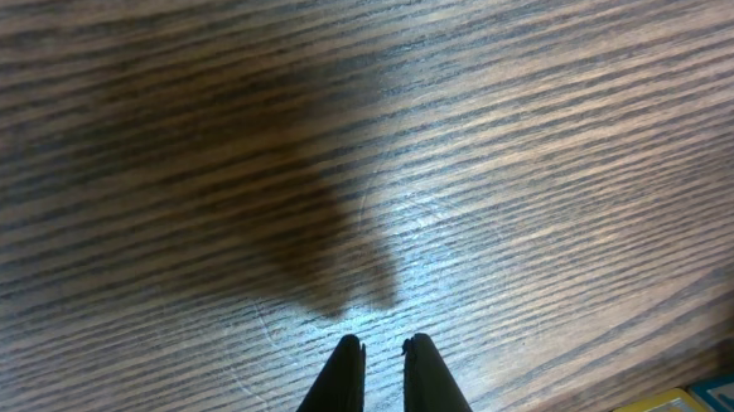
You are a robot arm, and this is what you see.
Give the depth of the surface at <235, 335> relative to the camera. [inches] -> roughly 4.0 in
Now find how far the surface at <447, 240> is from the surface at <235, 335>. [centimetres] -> roughly 5.7 cm
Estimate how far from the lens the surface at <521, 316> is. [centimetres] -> roughly 11.6 cm
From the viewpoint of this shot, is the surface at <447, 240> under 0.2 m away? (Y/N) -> Y
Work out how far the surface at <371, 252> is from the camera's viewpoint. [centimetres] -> roughly 9.9 cm
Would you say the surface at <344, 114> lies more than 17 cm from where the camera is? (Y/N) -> N
